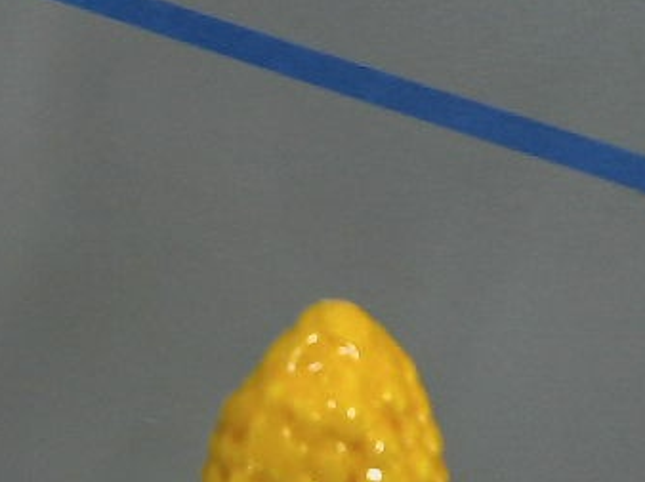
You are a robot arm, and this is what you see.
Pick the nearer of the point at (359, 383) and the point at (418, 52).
The point at (359, 383)
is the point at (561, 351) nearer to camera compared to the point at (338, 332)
No
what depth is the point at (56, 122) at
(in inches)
About 11.1 inches
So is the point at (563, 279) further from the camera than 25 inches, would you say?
No
